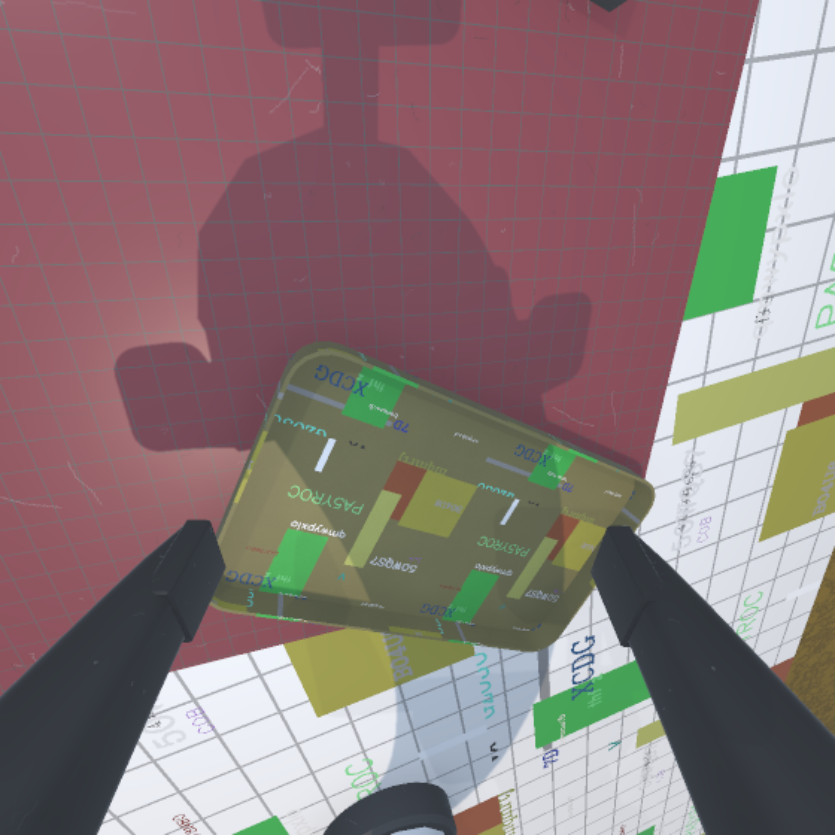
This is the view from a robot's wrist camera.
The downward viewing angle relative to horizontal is 62 degrees.
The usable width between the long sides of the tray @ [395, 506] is 11 centimeters.
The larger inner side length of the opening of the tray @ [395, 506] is 19 centimeters.
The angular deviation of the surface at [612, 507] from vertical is 89 degrees.
